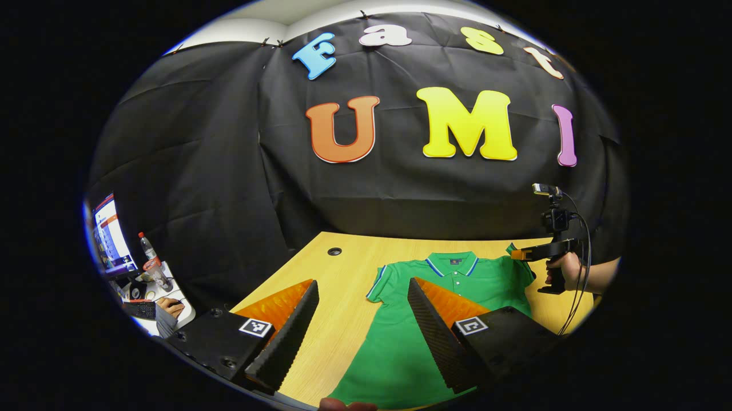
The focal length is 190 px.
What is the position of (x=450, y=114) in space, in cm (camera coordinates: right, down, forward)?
(28.2, -34.8, 47.6)

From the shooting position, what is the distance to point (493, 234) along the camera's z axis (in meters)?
0.564

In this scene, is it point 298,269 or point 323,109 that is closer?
point 298,269

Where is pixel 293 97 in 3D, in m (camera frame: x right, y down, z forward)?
(-0.308, -0.547, 0.611)

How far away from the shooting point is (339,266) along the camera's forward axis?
54.7cm

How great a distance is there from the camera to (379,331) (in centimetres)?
28.2

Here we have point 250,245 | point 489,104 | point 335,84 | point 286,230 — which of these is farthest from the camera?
point 286,230

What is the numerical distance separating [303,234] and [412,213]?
1.657 feet

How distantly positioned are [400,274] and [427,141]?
0.480m

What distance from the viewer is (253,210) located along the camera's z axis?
0.674 meters

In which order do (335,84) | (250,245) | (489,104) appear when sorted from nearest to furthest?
(489,104) → (335,84) → (250,245)

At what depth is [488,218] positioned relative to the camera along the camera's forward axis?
549 mm

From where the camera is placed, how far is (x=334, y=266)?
0.553 m

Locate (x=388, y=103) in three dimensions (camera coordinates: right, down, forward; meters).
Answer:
(0.083, -0.418, 0.537)

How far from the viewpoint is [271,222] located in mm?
741

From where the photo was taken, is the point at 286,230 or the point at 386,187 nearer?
the point at 386,187

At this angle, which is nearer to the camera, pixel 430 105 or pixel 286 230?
pixel 430 105

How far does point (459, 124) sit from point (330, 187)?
0.542m

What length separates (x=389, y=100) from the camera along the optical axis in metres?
0.533

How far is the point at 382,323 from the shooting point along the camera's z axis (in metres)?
0.307

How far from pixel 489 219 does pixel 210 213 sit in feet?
3.451

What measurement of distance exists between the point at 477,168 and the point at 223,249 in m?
1.032

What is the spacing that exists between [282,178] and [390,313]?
2.292 ft
